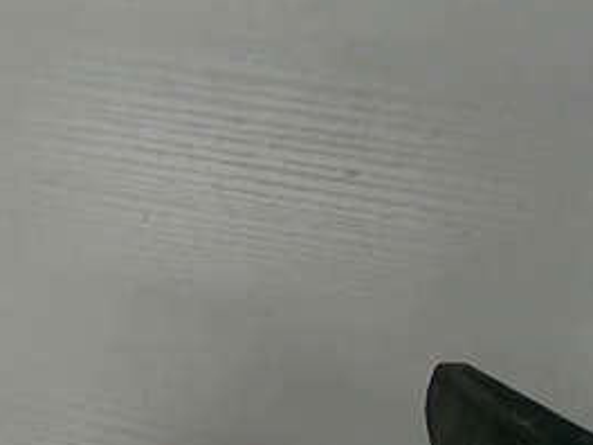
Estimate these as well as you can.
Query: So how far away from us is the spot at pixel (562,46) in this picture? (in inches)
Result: ~12.5 inches.
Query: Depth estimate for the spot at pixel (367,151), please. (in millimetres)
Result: ~314 millimetres.
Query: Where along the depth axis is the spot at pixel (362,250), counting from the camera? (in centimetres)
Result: ~31.2 centimetres.
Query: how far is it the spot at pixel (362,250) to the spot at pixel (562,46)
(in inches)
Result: ~3.9 inches.
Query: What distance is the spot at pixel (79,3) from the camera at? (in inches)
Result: ~12.4 inches.
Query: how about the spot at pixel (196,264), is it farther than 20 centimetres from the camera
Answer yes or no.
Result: Yes.
